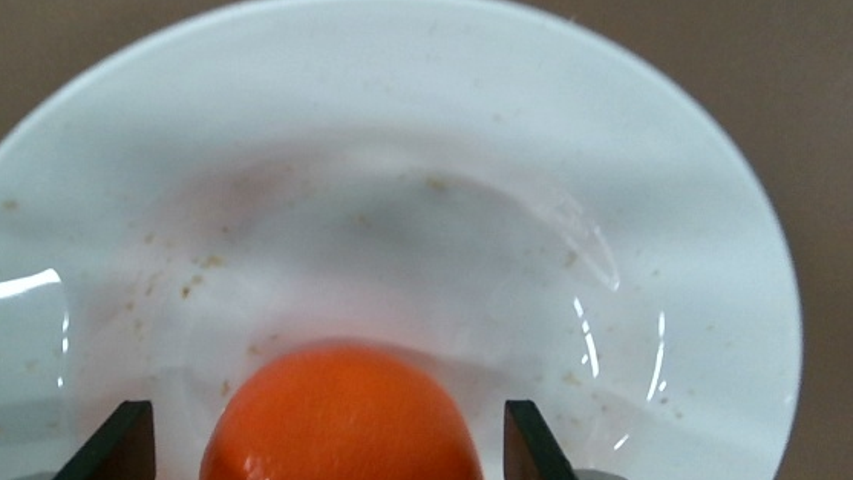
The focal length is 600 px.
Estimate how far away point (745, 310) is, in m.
0.15
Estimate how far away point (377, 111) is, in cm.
14.1
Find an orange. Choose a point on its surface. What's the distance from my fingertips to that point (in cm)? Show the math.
Where the fingertips would meet: at (330, 413), depth: about 16.4 cm
Orange: at (340, 447), depth: about 13.0 cm
Ahead = object depth - fingertip depth = 13.0 - 16.4 = -3.4 cm
Right of the fingertips: about 0.4 cm
Down from the fingertips: about -0.5 cm
Total distance = sqrt(ahead^2 + right^2 + down^2) = sqrt((-3.4)^2 + 0.4^2 + (-0.5)^2) = 3.5 cm
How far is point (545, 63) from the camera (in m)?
0.13
